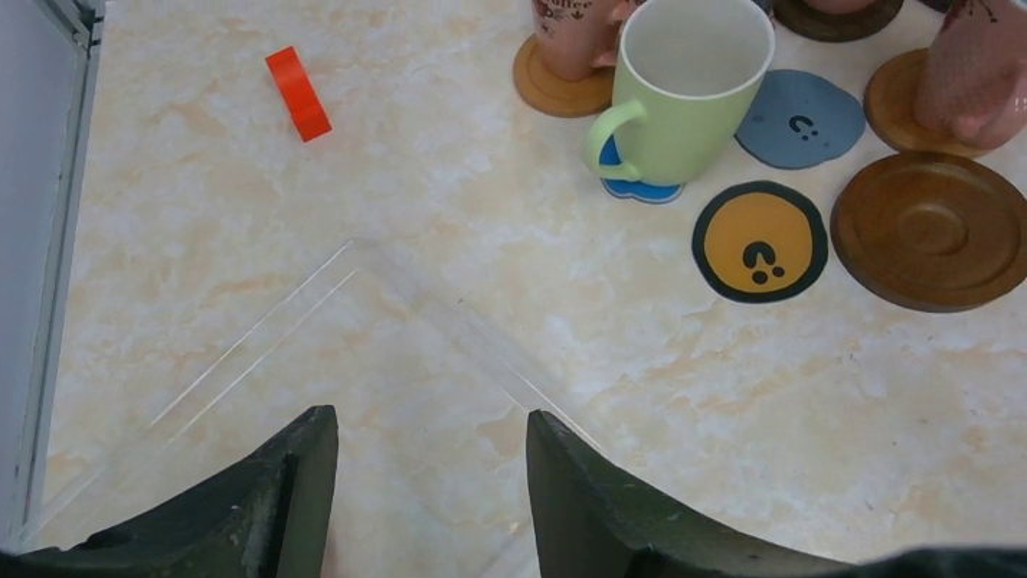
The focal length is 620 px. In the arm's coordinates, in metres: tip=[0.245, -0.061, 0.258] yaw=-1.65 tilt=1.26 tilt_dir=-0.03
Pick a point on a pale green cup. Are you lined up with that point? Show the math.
Pale green cup: at (693, 61)
Where the gripper would land if it went straight down: (488, 532)
Error right in the picture: about 0.141 m
Error up in the picture: about 0.268 m
Picture right, in the arm's axes = (cos(yaw), sin(yaw)) = (cos(-1.65), sin(-1.65)) = (-0.079, -0.997)
Picture up, in the arm's axes = (-sin(yaw), cos(yaw)) = (0.997, -0.079)
Move = error right * picture right + error up * picture up = 0.141 * (-0.079, -0.997) + 0.268 * (0.997, -0.079) = (0.256, -0.162) m
Target = tip + move = (0.245, -0.061) + (0.256, -0.162) = (0.501, -0.223) m
Length of the move = sqrt(0.256^2 + (-0.162)^2) = 0.303 m
Lined up (within 0.02 m)? 0.303 >= 0.02, so no
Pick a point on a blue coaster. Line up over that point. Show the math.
Blue coaster: at (804, 123)
Where the gripper would land if it went straight down: (488, 532)
Error right in the picture: about 0.232 m
Error up in the picture: about 0.268 m
Picture right, in the arm's axes = (cos(yaw), sin(yaw)) = (cos(-1.65), sin(-1.65)) = (-0.079, -0.997)
Picture up, in the arm's axes = (-sin(yaw), cos(yaw)) = (0.997, -0.079)
Move = error right * picture right + error up * picture up = 0.232 * (-0.079, -0.997) + 0.268 * (0.997, -0.079) = (0.249, -0.252) m
Target = tip + move = (0.245, -0.061) + (0.249, -0.252) = (0.494, -0.313) m
Length of the move = sqrt(0.249^2 + (-0.252)^2) = 0.354 m
Lined up to begin with (within 0.02 m)? 0.354 >= 0.02, so no
